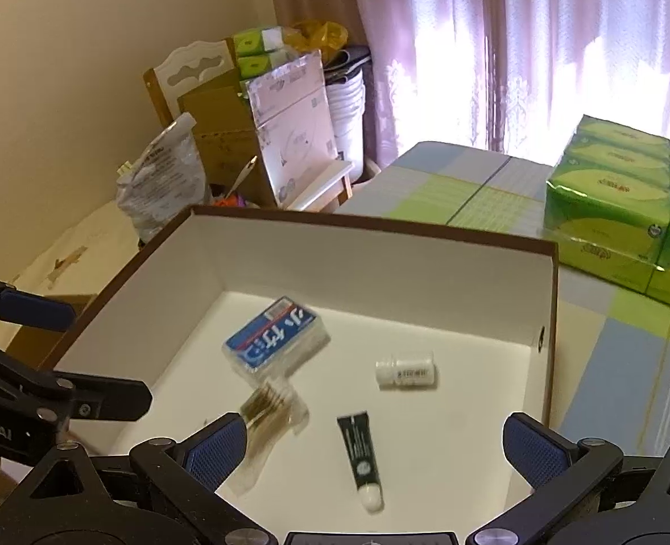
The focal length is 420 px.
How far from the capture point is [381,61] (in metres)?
1.511

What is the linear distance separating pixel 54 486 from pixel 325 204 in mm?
1357

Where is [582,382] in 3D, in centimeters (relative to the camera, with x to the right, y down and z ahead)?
(21.0, 9.0, 30.9)

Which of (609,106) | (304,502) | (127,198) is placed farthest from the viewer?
(609,106)

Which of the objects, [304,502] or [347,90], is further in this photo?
[347,90]

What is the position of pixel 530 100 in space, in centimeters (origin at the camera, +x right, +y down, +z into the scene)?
(66.0, -61.2, 128.2)

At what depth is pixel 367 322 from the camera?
40.6cm

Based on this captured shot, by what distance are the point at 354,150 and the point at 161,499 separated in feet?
5.335

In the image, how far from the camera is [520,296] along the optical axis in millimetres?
318

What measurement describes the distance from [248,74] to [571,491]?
4.835 ft

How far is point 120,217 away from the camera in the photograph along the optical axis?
136.1cm

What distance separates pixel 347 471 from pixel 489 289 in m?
0.182

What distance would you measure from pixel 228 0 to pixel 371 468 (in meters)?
1.950

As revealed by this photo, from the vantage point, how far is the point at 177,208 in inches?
43.26

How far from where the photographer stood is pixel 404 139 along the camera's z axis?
167.3 cm

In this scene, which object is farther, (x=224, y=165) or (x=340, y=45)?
(x=340, y=45)

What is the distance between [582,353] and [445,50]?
4.363 feet

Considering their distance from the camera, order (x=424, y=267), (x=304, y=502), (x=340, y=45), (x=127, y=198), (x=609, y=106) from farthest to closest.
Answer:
(x=340, y=45), (x=609, y=106), (x=127, y=198), (x=424, y=267), (x=304, y=502)

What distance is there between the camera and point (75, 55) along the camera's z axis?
118.2 cm

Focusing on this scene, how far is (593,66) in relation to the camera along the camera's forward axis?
1078 millimetres

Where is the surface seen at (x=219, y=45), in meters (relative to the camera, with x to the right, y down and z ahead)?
(-0.422, -0.813, 1.329)

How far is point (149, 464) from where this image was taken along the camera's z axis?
77 mm

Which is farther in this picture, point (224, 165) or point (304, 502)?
point (224, 165)
